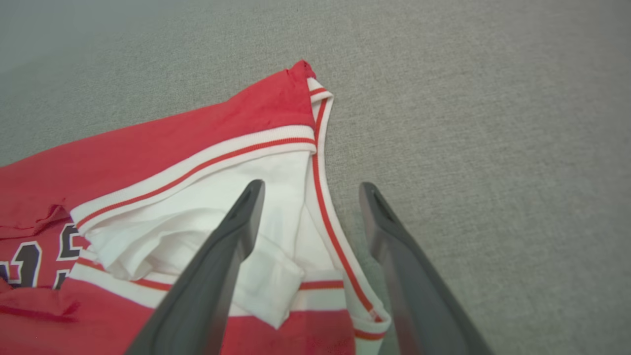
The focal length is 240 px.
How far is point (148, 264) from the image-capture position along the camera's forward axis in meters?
0.129

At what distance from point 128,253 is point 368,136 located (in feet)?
0.484

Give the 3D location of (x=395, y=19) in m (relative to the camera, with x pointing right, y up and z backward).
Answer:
(0.066, 0.125, -0.192)

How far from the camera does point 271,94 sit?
0.154m

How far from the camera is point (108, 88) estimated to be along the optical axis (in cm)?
22.1

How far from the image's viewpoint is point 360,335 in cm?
10.8

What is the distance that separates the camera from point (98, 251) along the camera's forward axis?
0.410ft

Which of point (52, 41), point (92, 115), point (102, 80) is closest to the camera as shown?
point (92, 115)

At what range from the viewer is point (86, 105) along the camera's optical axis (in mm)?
216

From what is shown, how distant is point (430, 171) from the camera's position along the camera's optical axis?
13.8 cm

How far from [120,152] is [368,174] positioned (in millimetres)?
168

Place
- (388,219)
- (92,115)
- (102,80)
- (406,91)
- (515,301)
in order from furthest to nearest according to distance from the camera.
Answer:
(102,80)
(92,115)
(406,91)
(515,301)
(388,219)

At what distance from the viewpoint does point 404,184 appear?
0.137 m

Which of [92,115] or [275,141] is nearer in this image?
[275,141]

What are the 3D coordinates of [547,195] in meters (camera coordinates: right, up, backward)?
(0.124, -0.011, -0.123)

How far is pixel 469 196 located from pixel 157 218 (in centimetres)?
17.2

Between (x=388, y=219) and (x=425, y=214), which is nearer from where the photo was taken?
(x=388, y=219)

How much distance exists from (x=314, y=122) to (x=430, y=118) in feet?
0.239

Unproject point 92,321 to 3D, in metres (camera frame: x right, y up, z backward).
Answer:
(-0.121, -0.081, -0.125)

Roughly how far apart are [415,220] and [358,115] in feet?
0.246

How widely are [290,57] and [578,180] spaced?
20.1 centimetres

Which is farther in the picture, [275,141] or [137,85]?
[137,85]

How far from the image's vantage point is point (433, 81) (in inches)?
6.36
